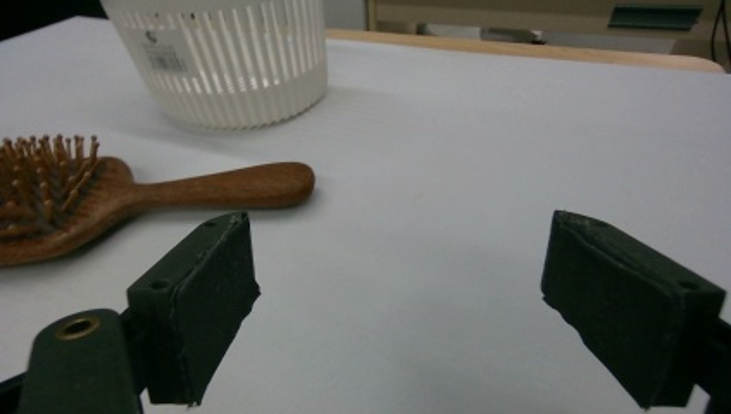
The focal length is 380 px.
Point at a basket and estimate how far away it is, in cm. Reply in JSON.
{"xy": [230, 59], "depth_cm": 24.2}
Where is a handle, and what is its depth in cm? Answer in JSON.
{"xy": [268, 185], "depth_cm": 20.4}
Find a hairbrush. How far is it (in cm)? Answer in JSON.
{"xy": [71, 194], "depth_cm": 19.8}
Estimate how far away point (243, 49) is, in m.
0.241
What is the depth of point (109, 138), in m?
0.283
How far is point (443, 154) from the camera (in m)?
0.244
